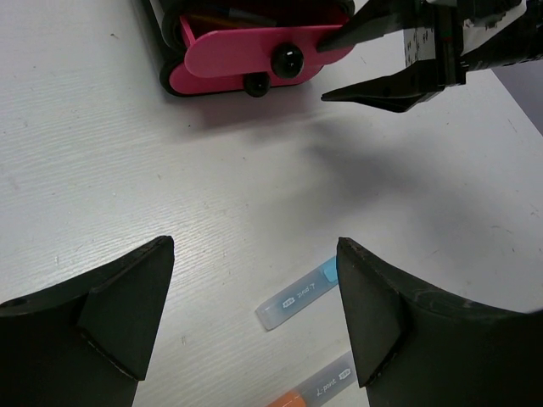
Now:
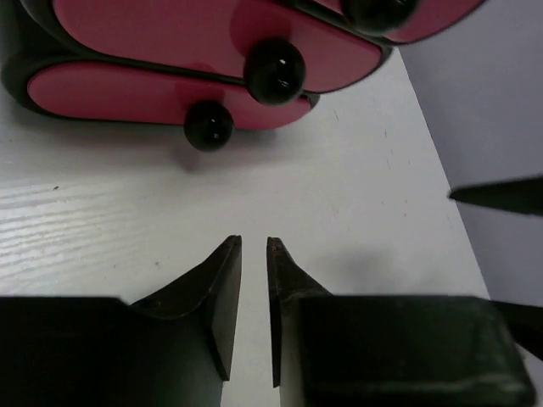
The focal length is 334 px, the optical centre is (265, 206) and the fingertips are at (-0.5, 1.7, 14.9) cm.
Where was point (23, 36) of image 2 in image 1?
[164, 56]
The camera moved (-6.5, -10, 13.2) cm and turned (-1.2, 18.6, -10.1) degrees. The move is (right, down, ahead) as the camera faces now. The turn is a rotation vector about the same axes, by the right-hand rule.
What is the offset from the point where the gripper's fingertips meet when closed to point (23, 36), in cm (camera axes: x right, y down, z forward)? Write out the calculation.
In image 1: (164, 56)
Lens distortion: too large to triangulate
Depth by eye ≈ 13.5 cm
Right of the camera ≈ -9.9 cm
Down from the camera ≈ -7.0 cm
Offset = (right, down, depth) − fingertips = (-9.9, -7.0, 13.5) − (-0.5, 1.7, 14.9) = (-9.4, -8.7, -1.4) cm
Between the fingers? no
